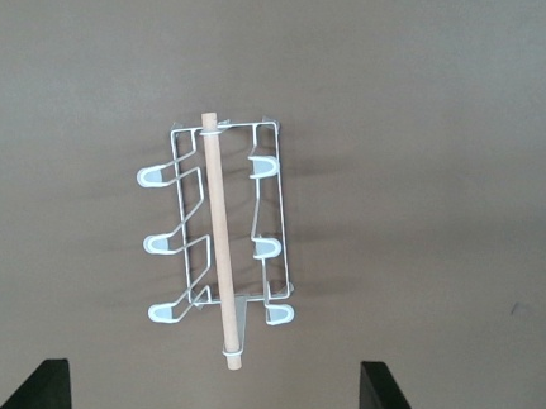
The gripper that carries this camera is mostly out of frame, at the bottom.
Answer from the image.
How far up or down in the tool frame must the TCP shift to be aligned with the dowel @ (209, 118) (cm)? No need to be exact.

up: 12 cm

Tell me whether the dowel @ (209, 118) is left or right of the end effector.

left

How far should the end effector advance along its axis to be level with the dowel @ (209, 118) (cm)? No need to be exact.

~29 cm

